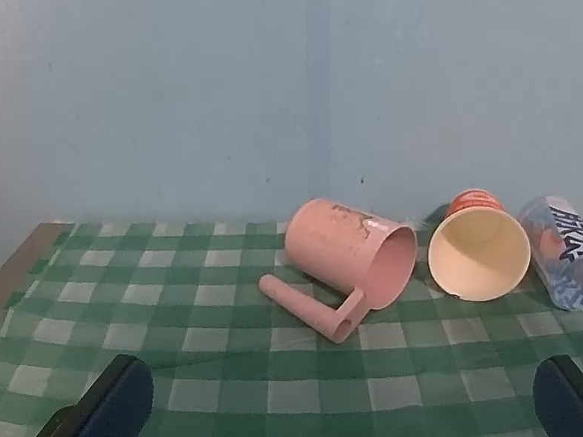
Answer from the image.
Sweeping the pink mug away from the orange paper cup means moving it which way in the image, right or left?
Left
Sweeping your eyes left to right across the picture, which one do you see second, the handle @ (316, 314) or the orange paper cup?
The orange paper cup
